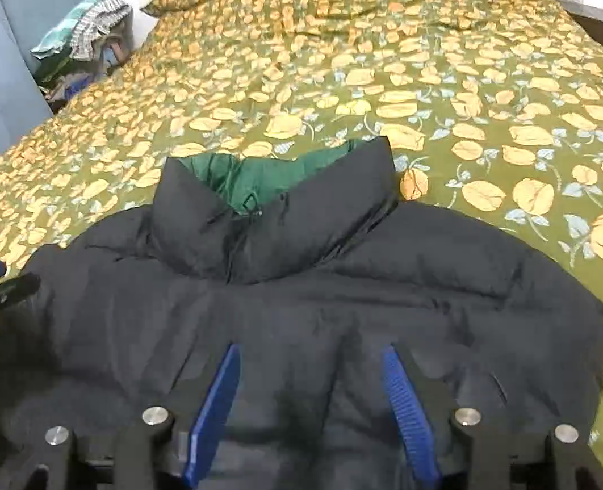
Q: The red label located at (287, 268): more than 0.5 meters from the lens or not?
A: no red label in view
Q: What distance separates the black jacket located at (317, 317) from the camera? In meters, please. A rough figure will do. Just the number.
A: 0.21
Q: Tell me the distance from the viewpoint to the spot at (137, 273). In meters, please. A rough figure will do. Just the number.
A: 0.27
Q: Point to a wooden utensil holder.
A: no wooden utensil holder in view
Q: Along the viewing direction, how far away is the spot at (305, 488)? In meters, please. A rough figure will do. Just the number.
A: 0.14
